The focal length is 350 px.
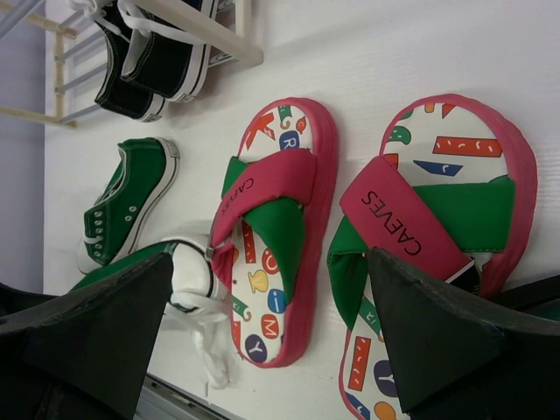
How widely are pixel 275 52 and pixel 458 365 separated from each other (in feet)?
1.150

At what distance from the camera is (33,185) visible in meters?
0.734

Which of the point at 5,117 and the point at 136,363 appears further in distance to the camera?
the point at 5,117

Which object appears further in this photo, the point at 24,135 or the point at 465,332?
the point at 24,135

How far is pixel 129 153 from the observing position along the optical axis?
1.327 ft

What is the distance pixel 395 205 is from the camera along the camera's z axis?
0.199 metres

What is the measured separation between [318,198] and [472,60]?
0.151 m

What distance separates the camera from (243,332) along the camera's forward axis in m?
0.332

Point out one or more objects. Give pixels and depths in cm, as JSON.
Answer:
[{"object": "black sneakers", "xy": [150, 52], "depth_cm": 33.8}]

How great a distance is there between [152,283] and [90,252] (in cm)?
40.1

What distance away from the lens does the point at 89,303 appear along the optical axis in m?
0.088

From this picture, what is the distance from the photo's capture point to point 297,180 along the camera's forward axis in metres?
0.267

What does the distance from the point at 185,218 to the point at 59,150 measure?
1.374ft

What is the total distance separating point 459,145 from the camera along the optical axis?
21.9 cm

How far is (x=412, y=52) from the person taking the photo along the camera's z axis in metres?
0.275

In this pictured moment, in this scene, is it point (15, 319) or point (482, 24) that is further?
point (482, 24)

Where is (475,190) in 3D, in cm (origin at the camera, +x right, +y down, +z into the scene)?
(11.4, -1.3, 20.2)

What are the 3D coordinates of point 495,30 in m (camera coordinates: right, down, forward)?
(0.150, -0.128, 0.240)
